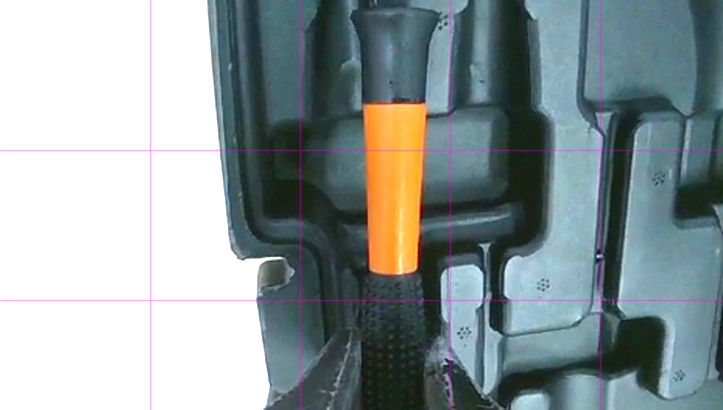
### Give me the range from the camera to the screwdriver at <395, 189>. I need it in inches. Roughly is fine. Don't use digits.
five inches

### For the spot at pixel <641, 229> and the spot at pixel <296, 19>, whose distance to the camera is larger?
the spot at pixel <641, 229>

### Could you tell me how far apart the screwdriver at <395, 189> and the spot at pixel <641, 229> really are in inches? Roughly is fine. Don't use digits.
three inches

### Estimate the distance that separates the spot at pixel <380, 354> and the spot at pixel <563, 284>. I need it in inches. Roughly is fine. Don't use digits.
two inches

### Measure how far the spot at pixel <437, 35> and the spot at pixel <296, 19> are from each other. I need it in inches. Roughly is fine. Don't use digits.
one inch

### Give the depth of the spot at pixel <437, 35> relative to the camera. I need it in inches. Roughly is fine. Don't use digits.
five inches

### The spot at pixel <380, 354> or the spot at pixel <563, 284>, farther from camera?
the spot at pixel <563, 284>

